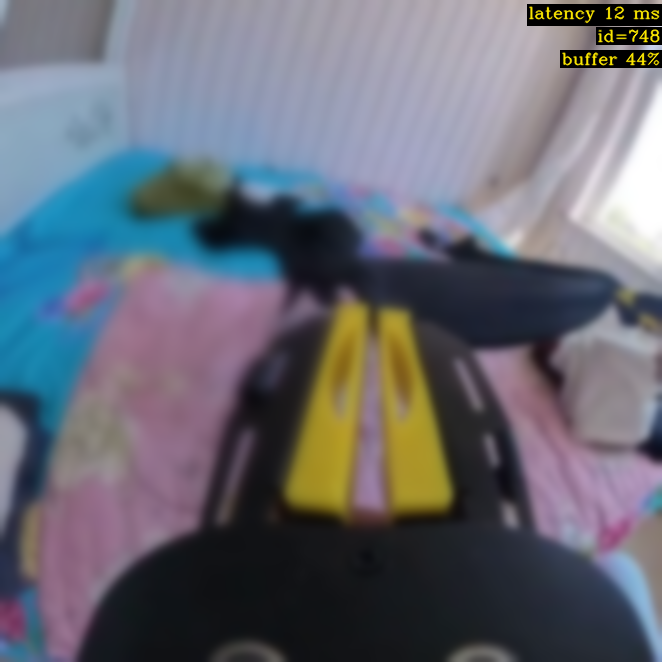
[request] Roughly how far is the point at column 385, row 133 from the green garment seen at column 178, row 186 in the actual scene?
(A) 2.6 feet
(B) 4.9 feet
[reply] (B) 4.9 feet
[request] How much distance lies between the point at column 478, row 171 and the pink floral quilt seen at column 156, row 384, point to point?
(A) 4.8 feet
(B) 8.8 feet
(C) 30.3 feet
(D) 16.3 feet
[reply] (B) 8.8 feet
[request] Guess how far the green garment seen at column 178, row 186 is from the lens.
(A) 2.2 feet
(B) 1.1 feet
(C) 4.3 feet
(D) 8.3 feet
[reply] (C) 4.3 feet
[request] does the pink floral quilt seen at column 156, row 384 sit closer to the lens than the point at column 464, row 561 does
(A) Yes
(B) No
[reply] (B) No
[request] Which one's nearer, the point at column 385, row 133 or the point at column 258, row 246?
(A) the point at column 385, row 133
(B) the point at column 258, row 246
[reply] (B) the point at column 258, row 246
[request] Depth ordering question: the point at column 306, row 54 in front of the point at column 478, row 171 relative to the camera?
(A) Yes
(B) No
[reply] (A) Yes
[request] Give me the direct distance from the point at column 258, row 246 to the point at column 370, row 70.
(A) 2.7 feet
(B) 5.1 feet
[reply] (B) 5.1 feet
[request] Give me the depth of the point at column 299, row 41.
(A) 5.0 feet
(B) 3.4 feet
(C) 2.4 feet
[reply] (A) 5.0 feet
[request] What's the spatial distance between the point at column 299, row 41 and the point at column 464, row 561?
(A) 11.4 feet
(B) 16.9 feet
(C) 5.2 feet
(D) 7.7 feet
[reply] (D) 7.7 feet
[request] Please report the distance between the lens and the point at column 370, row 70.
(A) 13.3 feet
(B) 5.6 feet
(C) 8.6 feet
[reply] (B) 5.6 feet
